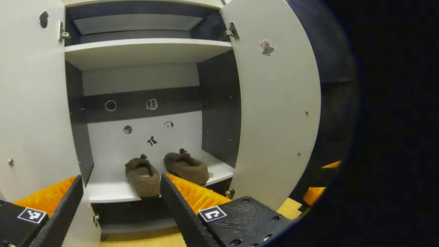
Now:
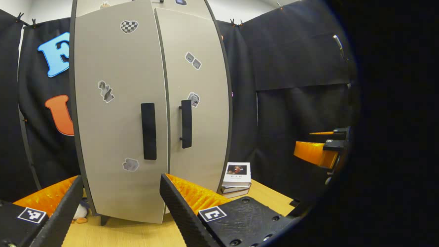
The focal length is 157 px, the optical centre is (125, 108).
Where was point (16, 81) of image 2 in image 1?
hidden
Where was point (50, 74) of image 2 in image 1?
hidden
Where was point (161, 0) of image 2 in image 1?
out of view
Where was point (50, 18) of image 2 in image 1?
hidden
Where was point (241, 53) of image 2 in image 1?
hidden
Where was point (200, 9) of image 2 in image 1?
out of view
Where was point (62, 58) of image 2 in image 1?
hidden
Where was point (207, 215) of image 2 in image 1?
on the gripper
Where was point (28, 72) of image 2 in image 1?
hidden
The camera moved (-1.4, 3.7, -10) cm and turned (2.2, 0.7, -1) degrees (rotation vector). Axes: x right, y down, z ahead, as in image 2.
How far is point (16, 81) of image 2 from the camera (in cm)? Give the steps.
Match in image 1: hidden, so can't triangulate
Depth ~ 78.1 cm
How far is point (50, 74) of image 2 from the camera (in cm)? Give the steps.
Match in image 1: hidden, so can't triangulate
Depth ~ 90.5 cm
